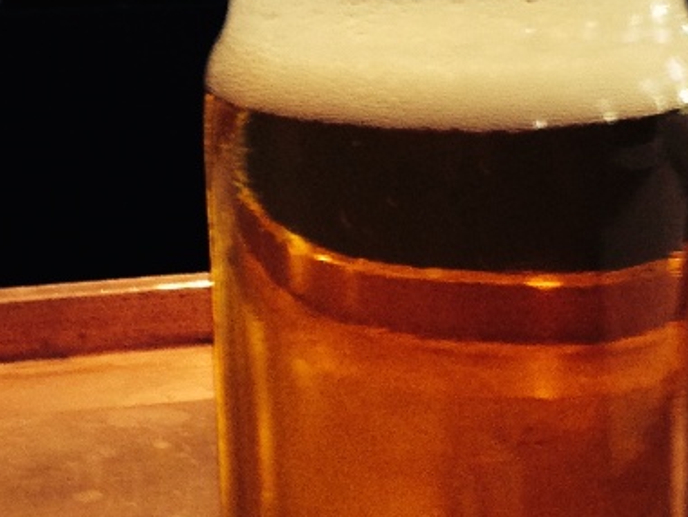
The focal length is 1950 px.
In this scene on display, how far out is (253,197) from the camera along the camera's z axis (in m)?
0.41

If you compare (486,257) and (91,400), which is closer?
(486,257)

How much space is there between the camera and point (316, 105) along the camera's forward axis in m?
0.40

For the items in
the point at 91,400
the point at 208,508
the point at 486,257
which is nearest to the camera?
the point at 486,257

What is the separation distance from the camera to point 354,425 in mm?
401

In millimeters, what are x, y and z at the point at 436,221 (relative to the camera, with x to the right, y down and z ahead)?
(18, -7, 390)

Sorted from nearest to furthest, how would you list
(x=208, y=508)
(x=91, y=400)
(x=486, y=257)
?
(x=486, y=257)
(x=208, y=508)
(x=91, y=400)

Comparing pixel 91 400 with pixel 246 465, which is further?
pixel 91 400

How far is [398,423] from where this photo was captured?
1.30 ft

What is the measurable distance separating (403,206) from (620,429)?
7 centimetres

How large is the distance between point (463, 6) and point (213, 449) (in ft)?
0.93

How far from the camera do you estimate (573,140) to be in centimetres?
39

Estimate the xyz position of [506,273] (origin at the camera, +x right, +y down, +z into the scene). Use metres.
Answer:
(0.03, 0.00, 0.39)

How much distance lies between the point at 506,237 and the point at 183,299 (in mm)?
410

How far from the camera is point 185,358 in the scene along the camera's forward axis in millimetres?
771

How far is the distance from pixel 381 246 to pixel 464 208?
0.06 feet

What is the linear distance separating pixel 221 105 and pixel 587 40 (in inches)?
3.2

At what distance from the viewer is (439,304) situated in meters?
0.39

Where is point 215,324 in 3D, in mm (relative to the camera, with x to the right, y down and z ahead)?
(-29, 15, 439)

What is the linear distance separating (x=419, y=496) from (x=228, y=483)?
2.2 inches

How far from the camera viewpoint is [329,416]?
40cm

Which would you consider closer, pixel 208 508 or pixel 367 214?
pixel 367 214

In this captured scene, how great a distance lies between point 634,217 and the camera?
0.40 m
